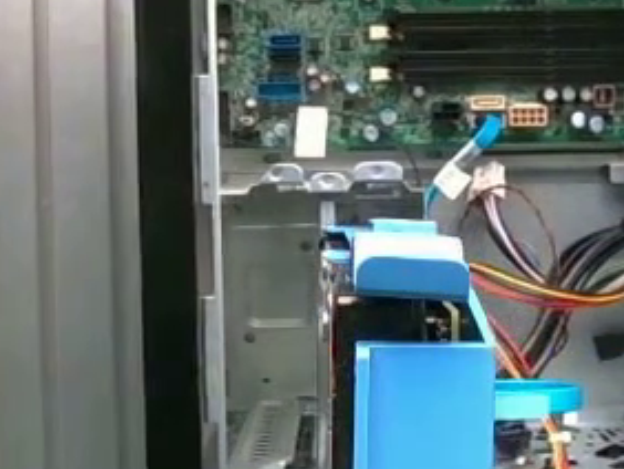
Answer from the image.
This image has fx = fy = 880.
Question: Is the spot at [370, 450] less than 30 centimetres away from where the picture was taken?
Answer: Yes.

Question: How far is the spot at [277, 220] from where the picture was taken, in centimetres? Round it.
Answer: 46 centimetres.

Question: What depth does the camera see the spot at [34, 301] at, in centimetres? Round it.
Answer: 47 centimetres.

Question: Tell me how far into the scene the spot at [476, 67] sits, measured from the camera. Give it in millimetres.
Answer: 435 millimetres.

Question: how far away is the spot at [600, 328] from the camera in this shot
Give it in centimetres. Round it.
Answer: 46 centimetres.

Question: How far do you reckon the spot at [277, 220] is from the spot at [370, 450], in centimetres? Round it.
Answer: 34 centimetres.

